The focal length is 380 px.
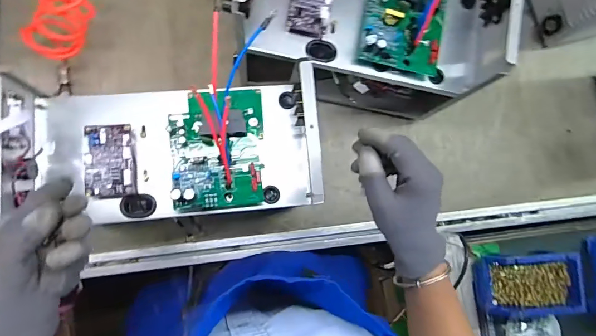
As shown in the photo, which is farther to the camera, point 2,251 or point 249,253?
point 249,253

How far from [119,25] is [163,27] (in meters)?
0.081

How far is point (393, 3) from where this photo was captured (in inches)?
21.73

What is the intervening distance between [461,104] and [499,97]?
0.312 feet

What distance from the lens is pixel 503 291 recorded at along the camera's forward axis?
2.205 ft

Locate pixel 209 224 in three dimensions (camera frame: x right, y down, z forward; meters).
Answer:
(-0.168, 0.106, 0.713)

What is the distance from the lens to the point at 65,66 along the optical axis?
2.215 ft

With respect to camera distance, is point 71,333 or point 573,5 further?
point 71,333

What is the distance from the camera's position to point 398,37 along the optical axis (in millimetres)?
557

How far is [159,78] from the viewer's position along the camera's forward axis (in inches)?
28.05

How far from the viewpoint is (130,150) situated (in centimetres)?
50.2

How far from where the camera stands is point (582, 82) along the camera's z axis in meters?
0.813

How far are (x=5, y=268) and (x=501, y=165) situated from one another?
795 mm

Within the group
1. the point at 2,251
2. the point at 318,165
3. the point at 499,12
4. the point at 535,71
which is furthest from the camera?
the point at 535,71

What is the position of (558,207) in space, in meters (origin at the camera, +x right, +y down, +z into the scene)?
(0.512, 0.077, 0.760)

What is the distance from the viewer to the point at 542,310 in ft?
2.198

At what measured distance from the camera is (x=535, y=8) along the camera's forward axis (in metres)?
0.790

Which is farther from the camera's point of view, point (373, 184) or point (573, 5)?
point (573, 5)

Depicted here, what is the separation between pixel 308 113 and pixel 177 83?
0.373m

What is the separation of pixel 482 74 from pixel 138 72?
0.593m

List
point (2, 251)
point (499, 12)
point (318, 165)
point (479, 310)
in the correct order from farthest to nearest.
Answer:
1. point (479, 310)
2. point (499, 12)
3. point (318, 165)
4. point (2, 251)

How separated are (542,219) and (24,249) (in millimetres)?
843

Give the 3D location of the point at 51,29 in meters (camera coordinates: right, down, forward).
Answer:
(-0.397, -0.222, 0.600)
